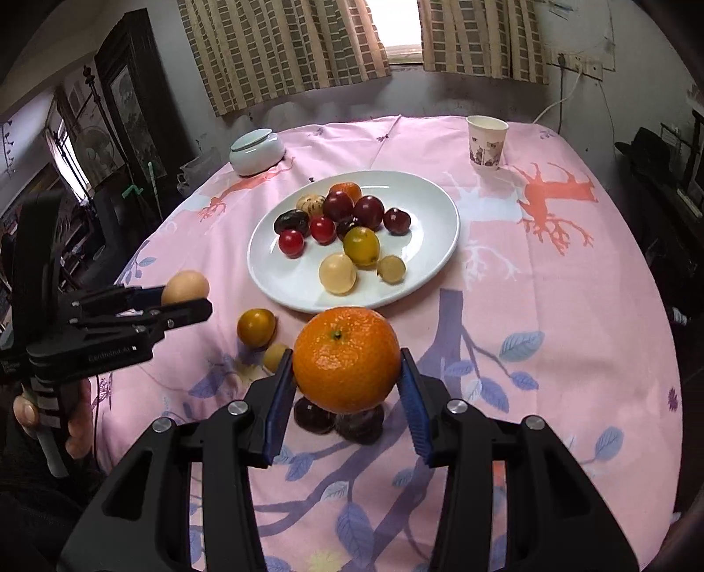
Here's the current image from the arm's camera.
The z-distance from the camera to the paper cup located at <486, 141> is 34.0 cm.
The distance from the camera to the round table located at <572, 273> comes out to 21.6 cm.
Of the oval white plate located at <423, 194> and pixel <314, 345>, the one sitting further away is the oval white plate located at <423, 194>.
